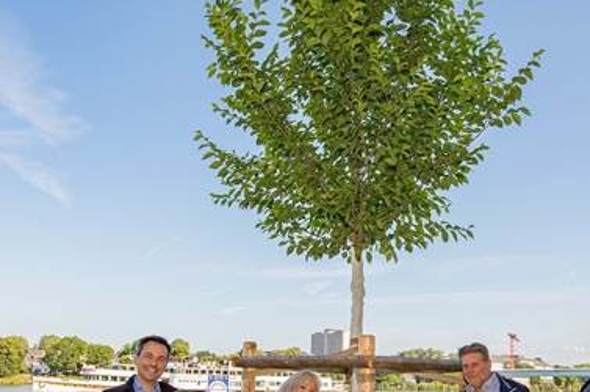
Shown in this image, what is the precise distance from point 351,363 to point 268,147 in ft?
6.52

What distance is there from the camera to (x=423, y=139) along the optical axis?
5554 millimetres

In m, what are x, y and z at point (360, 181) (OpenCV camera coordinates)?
(0.57, -0.10, 5.75)

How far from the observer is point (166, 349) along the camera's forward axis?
4.43 m

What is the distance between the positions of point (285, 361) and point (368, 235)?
4.27 ft

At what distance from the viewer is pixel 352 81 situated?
18.2 feet

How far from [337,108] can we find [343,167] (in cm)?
49

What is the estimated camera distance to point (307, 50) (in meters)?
5.80

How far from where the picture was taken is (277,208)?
5996 mm

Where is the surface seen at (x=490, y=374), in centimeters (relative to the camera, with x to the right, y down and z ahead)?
(146, 133, 484)

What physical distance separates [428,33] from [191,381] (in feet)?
229

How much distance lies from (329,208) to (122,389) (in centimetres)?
229

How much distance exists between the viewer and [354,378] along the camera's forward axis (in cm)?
497

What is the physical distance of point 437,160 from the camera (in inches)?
224

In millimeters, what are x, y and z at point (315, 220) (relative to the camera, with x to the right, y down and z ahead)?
(193, 232, 5911)

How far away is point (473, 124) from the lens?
574 cm

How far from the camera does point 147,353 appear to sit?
4396 mm
